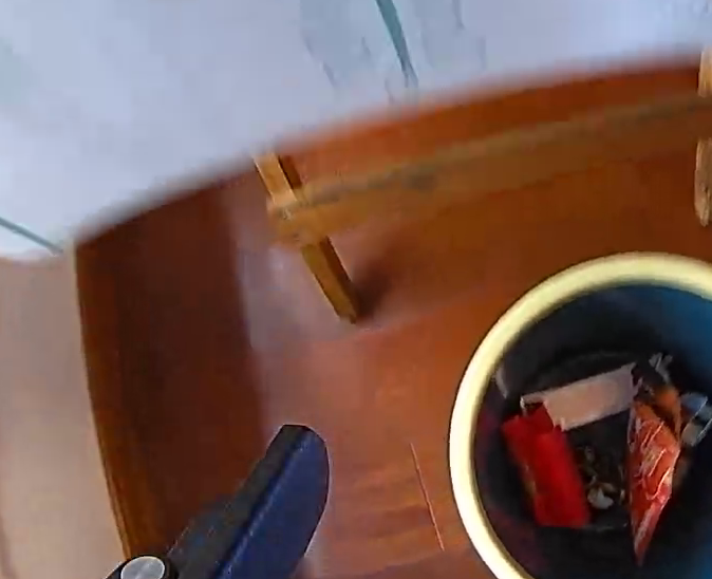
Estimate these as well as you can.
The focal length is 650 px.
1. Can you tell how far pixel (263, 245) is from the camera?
Maybe 76.4 cm.
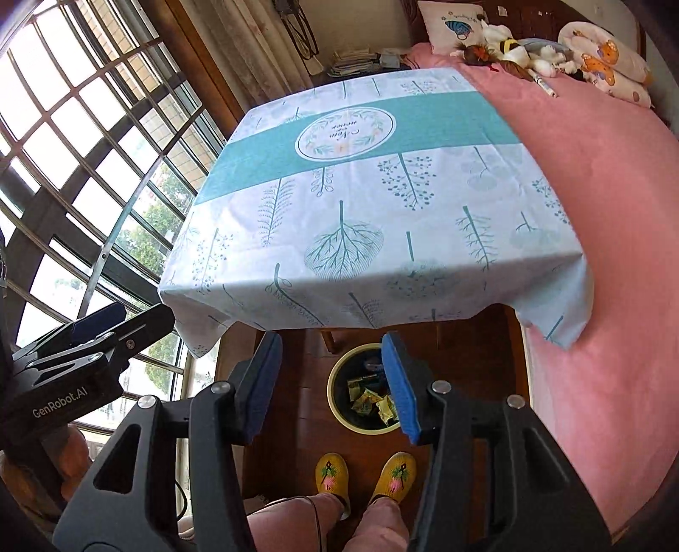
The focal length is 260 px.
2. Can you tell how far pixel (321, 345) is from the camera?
Maybe 100.5 cm.
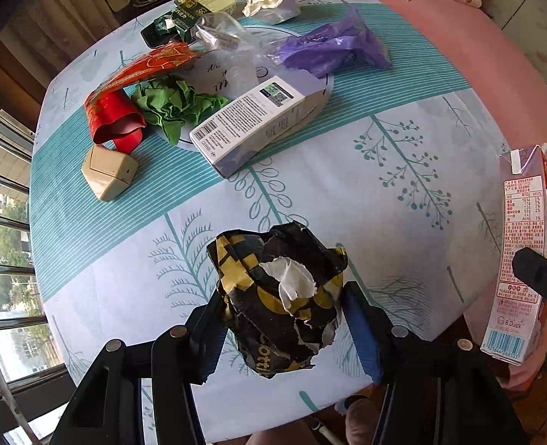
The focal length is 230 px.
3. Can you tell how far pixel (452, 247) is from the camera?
Maybe 17.3 cm.
